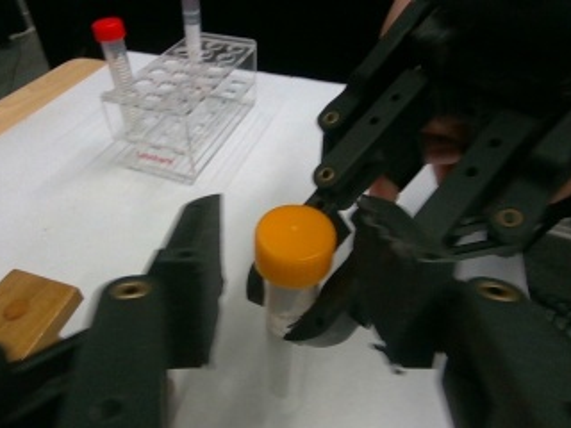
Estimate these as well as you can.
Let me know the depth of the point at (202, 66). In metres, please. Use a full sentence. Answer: The camera sees the point at (202, 66) at a depth of 0.36 metres.
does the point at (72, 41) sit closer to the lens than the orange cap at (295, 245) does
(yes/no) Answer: No.
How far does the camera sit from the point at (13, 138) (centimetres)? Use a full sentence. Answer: The point at (13, 138) lies at roughly 38 centimetres from the camera.
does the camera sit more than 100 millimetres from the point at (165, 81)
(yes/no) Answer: Yes.
